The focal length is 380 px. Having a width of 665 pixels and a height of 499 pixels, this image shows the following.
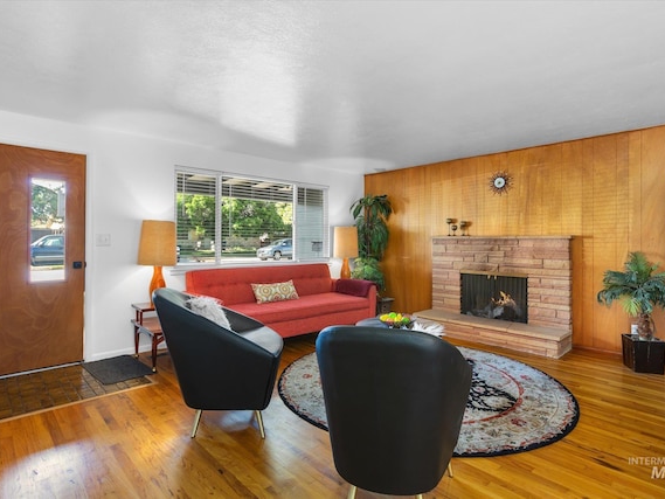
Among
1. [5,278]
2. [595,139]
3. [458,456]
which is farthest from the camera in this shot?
[595,139]

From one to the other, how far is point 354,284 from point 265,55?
3.44 metres

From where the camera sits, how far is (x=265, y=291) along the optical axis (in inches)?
180

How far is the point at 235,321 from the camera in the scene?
10.5 ft

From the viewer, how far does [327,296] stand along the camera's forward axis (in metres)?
5.10

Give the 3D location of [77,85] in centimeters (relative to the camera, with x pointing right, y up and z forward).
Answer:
(-187, 121, 283)

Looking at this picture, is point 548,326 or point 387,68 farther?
point 548,326

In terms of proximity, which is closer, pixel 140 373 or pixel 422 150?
pixel 140 373

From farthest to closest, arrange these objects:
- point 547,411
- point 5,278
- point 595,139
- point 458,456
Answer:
point 595,139, point 5,278, point 547,411, point 458,456

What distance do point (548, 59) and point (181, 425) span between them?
133 inches

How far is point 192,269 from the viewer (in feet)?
15.0

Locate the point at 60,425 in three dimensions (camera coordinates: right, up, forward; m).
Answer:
(-1.82, -1.18, 2.57)

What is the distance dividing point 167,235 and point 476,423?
3.35m

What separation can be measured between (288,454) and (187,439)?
2.16 ft

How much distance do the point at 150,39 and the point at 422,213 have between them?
4365 mm

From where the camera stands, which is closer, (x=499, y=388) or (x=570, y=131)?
(x=499, y=388)

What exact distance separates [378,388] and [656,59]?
2.72 meters

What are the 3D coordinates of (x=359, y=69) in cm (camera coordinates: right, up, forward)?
(18, 120, 254)

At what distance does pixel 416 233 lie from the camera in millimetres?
5849

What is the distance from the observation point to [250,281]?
15.4 ft

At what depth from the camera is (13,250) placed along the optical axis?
3.53 metres

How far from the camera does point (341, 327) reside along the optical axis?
1.48 m

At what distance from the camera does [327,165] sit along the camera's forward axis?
5736mm
